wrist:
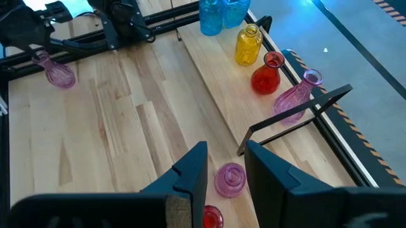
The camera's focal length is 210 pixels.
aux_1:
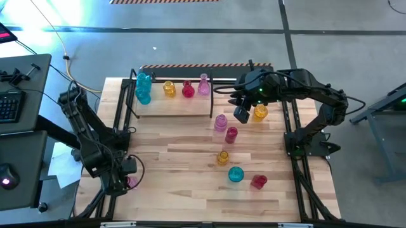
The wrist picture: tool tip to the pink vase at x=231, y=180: 271 mm
